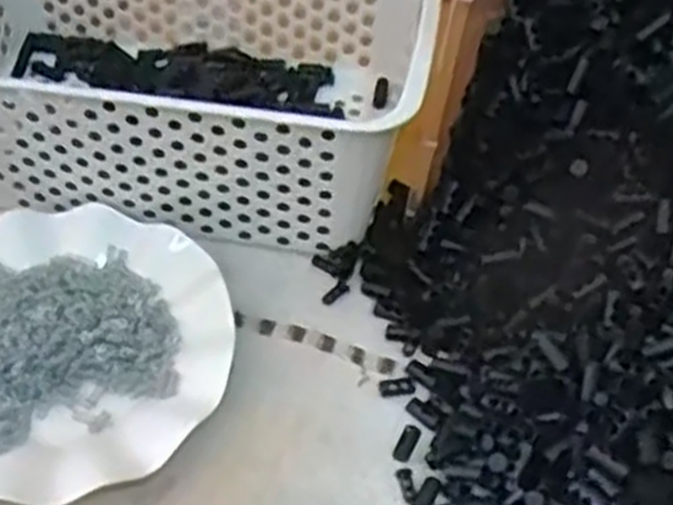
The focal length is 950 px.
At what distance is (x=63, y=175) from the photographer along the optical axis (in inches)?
21.00

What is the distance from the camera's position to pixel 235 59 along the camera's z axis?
66.3 centimetres

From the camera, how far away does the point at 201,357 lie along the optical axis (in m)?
0.483

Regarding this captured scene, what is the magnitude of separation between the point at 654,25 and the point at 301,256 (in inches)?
8.58

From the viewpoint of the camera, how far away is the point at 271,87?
0.643 meters

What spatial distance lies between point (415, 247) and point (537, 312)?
7.4 cm

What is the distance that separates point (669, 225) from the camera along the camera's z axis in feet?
1.606

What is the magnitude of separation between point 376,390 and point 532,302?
0.091 meters

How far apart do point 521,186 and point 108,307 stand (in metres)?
0.225

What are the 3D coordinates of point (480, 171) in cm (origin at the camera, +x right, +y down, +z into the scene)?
(7.5, -4.2, 51.9)

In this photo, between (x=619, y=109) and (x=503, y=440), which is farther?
(x=619, y=109)

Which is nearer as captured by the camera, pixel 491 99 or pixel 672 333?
pixel 672 333

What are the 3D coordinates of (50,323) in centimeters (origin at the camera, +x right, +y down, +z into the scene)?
(-14.8, 3.7, 48.0)

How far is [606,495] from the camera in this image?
414 millimetres

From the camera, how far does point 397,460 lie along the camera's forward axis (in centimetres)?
46.6

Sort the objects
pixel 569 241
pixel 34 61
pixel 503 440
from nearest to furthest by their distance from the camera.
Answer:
pixel 503 440 < pixel 569 241 < pixel 34 61

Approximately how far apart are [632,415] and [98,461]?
24.6cm

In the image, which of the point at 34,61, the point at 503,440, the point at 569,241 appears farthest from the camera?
the point at 34,61

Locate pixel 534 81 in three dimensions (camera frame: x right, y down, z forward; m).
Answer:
(0.101, -0.088, 0.515)

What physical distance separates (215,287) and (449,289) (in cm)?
12.5

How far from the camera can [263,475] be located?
461 millimetres

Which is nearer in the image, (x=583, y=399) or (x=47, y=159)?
(x=583, y=399)

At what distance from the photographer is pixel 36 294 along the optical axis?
499 millimetres
